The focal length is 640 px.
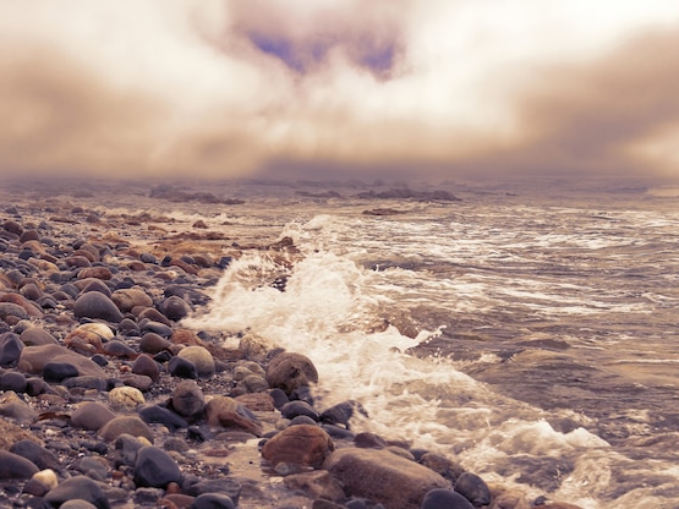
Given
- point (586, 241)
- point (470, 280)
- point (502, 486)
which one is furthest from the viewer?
point (586, 241)

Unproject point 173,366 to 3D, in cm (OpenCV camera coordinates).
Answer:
(-141, 95, 542)

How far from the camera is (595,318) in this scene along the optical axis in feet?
31.8

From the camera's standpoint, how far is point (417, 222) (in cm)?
3596

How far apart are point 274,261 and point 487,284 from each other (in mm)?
5031

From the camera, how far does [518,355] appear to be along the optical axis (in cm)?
725

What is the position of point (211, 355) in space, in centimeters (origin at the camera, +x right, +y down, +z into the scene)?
(-119, 93, 590)

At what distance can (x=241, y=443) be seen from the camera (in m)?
4.13

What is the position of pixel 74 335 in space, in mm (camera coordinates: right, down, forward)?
(-2415, 740, 5791)

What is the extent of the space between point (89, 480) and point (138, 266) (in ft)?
30.9

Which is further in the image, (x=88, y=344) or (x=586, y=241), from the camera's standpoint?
(x=586, y=241)

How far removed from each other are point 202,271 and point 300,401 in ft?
27.9

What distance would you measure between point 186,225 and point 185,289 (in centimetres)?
2004

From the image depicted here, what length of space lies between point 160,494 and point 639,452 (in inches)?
133

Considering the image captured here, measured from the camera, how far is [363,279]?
42.2 feet

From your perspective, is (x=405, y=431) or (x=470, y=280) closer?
(x=405, y=431)

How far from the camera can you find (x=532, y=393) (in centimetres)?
598

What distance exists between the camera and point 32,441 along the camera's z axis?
3237 millimetres

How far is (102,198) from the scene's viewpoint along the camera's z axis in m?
57.9

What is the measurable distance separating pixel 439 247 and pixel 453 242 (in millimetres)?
2197

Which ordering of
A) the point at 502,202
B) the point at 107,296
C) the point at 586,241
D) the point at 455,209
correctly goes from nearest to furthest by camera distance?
the point at 107,296 < the point at 586,241 < the point at 455,209 < the point at 502,202

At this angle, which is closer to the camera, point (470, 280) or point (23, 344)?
point (23, 344)

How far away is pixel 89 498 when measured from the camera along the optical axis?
2.82 metres
